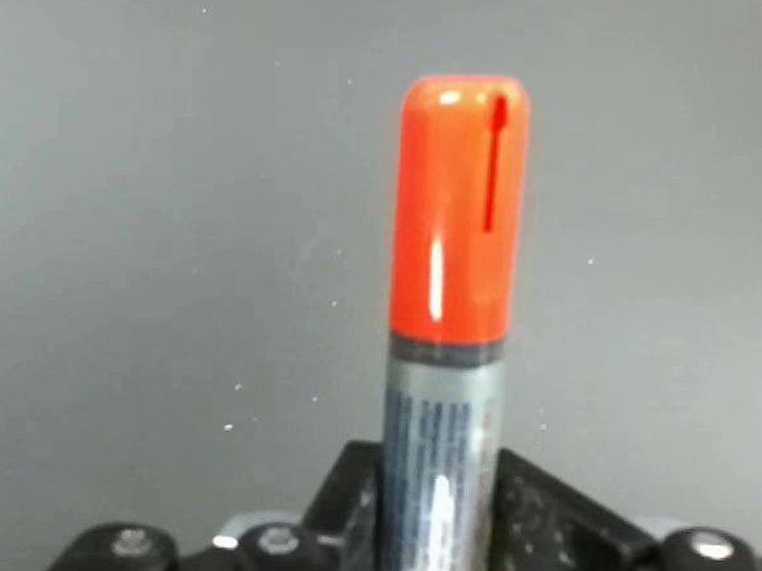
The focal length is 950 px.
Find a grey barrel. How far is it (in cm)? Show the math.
Position in the image: (440, 496)
Opposite edges: (387, 380), (502, 389)
Apparent span = sqrt((502 - 387)^2 + (389 - 380)^2) = 115 px
Actual span ≈ 1.7 cm
Distance = focal length * actual span / apparent span = 950 * 1.7 / 115 = 14.0 cm
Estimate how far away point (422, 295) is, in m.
0.140
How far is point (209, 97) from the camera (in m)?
0.315
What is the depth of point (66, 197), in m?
0.305
